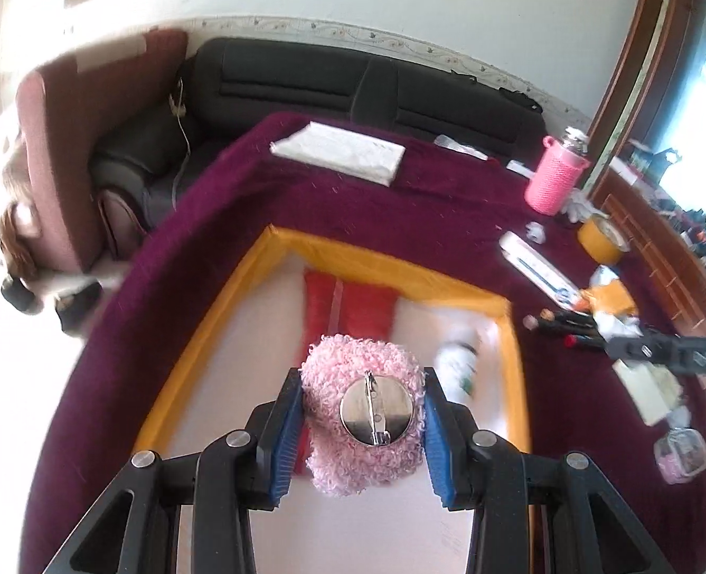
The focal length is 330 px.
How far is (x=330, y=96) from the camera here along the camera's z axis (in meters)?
1.24

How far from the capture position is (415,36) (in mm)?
1229

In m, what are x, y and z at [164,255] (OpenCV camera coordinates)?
(-0.171, -0.029, 0.259)

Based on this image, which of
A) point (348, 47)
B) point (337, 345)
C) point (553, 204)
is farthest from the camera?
point (348, 47)

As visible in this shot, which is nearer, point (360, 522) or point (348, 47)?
point (360, 522)

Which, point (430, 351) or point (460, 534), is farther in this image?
point (430, 351)

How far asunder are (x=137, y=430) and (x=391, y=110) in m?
1.44

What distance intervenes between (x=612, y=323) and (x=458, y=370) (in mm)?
146

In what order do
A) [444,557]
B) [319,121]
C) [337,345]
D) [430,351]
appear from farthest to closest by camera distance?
1. [319,121]
2. [430,351]
3. [444,557]
4. [337,345]

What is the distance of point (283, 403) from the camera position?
0.09 m

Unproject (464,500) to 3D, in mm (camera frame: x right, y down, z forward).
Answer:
(26, 50, 60)

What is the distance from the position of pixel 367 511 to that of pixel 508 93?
1.81 m

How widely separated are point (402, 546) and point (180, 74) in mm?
1707

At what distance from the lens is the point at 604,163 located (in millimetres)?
1245

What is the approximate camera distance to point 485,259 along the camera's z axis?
387 mm

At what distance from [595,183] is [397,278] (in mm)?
1635

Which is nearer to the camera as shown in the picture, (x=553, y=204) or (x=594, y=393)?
(x=594, y=393)

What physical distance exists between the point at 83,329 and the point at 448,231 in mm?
1264

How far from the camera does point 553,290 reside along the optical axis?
1.182 feet

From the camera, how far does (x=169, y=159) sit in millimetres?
1002

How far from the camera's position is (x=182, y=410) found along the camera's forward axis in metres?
0.17

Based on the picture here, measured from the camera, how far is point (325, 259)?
273 mm

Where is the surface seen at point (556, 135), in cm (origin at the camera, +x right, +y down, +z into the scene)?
(119.4, -90.5, 148.2)
